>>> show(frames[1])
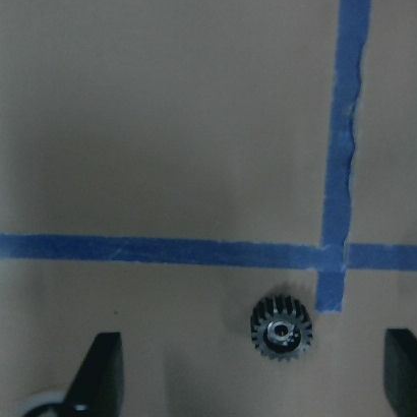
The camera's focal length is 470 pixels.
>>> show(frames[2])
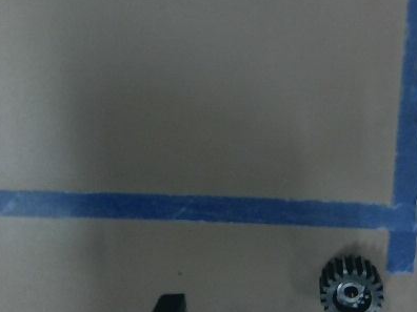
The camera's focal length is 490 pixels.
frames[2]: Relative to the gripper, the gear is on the right.
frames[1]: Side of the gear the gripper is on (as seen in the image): left
